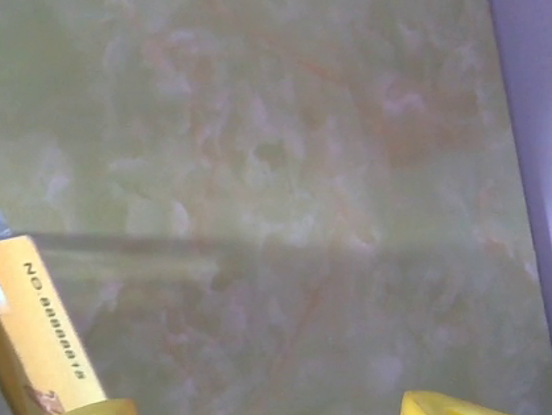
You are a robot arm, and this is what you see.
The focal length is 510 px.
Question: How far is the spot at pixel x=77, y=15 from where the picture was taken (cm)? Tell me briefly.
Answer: Estimated at 16.5 cm.

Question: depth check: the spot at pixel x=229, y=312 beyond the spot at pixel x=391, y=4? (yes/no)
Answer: No.

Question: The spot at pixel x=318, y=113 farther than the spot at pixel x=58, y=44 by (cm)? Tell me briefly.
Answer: The spot at pixel x=318, y=113 is farther by 5.0 cm.

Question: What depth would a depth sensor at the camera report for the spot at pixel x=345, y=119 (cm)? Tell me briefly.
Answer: Approximately 22.0 cm.

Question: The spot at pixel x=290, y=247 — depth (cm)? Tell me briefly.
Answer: Roughly 20.7 cm.

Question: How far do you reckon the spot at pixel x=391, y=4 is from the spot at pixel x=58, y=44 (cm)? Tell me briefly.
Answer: About 14.5 cm, straight-line.

